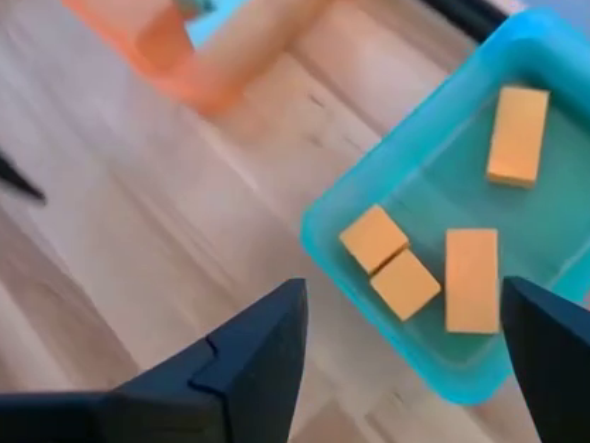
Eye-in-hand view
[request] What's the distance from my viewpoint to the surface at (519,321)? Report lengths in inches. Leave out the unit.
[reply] 3.5
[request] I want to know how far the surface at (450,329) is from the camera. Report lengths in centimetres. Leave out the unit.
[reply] 25.8
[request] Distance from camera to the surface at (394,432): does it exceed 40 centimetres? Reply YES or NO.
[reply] NO
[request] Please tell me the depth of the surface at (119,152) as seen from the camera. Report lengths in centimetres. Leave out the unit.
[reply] 37.1
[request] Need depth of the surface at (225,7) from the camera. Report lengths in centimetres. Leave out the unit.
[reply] 33.8
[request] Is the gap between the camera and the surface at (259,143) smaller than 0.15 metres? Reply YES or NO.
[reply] NO
